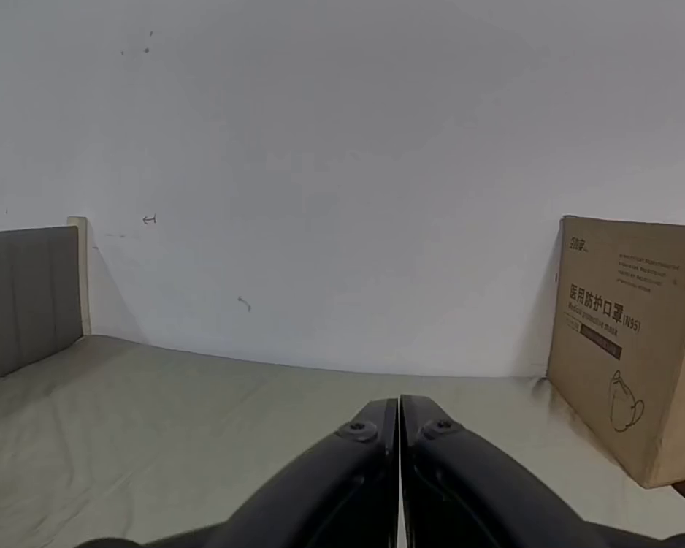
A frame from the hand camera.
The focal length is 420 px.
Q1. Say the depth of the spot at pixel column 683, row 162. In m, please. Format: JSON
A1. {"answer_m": 1.000}

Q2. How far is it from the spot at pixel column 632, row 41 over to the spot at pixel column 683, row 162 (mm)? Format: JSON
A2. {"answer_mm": 439}

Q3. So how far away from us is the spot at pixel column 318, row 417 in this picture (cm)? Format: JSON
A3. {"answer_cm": 91.8}

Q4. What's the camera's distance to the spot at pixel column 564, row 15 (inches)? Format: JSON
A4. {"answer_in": 38.3}

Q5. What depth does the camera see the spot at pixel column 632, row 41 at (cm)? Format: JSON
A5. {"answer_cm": 95.2}

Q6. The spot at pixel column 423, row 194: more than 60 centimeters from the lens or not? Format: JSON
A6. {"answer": true}

